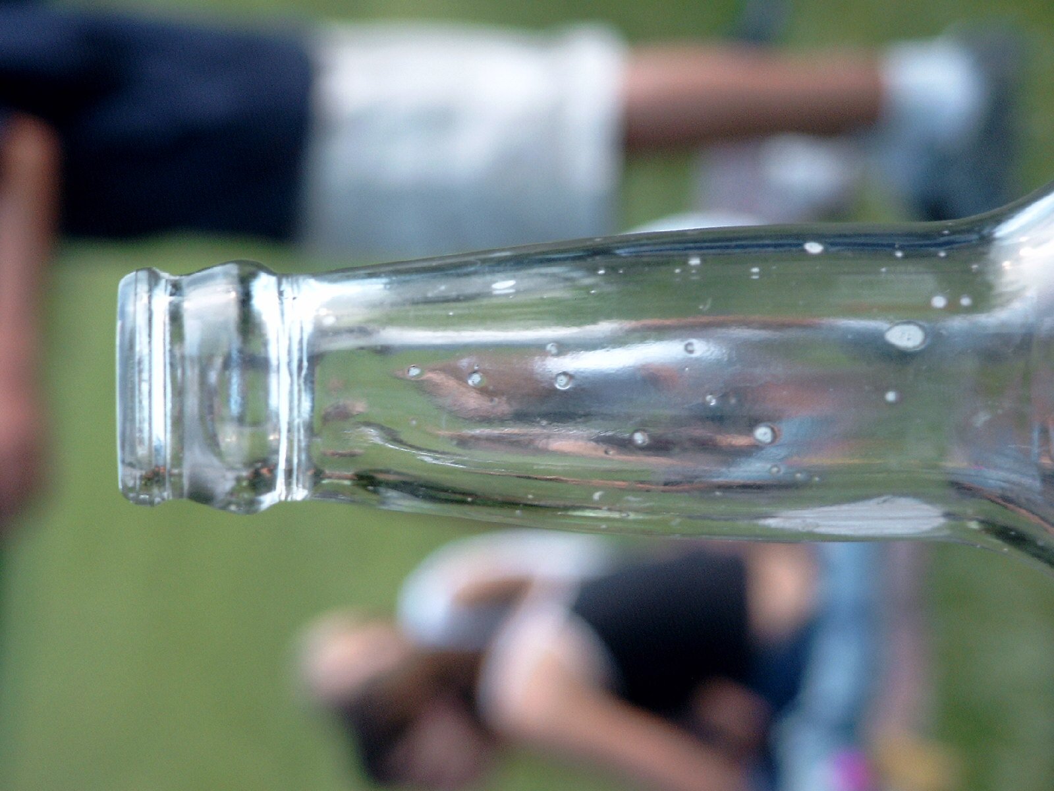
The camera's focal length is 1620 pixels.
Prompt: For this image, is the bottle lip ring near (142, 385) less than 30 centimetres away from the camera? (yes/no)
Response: Yes.

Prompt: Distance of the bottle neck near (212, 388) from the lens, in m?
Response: ~0.179 metres.

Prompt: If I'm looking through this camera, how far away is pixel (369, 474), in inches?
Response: ~7.1 inches.

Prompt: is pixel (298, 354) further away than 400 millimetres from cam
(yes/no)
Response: No.

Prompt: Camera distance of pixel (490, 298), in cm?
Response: ~17.9 centimetres.

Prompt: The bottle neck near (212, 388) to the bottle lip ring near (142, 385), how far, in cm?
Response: ~0.8 centimetres.

